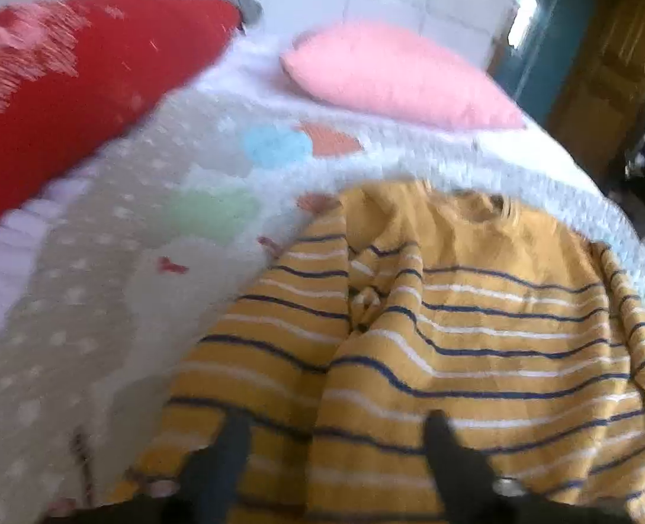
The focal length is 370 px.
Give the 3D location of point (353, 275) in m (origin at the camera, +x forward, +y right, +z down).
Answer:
(0.270, 0.023, 0.010)

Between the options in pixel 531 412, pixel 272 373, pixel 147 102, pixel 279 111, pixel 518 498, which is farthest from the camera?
pixel 279 111

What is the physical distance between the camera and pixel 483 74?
1.765ft

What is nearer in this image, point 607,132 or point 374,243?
point 374,243

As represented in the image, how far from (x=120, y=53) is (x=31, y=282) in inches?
10.81

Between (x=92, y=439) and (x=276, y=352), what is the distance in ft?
0.390

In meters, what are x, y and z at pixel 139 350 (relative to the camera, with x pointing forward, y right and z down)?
(0.204, -0.116, 0.052)

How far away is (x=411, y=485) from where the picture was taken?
0.159 meters

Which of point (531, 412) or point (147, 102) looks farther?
point (147, 102)

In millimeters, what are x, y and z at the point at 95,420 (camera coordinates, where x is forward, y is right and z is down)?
(164, -131, 83)

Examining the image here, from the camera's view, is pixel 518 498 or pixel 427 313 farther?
pixel 427 313

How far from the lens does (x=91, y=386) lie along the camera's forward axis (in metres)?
0.178

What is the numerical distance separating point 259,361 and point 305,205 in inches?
7.76

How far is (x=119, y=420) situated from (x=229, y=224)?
18.5 centimetres

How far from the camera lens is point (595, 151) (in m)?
2.064

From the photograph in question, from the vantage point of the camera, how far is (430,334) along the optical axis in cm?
24.0

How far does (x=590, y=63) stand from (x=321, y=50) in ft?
9.942

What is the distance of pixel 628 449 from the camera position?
0.191 m

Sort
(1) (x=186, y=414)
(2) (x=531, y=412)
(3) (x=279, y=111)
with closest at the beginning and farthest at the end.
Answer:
1. (1) (x=186, y=414)
2. (2) (x=531, y=412)
3. (3) (x=279, y=111)

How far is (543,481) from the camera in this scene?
170 millimetres

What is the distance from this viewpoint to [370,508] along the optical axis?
138 mm

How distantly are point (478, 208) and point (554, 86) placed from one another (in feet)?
10.578

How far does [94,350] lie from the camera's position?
0.641 ft
